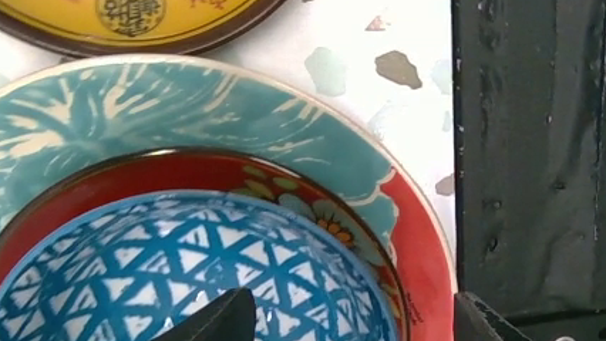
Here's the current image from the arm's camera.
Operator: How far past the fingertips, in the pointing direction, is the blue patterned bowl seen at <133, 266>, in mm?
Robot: 29 mm.
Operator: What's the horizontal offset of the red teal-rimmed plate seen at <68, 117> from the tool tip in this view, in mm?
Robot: 97 mm to the left.
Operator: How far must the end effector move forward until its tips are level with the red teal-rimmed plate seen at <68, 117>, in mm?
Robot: 66 mm.
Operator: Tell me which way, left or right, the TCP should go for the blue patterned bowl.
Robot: Left.
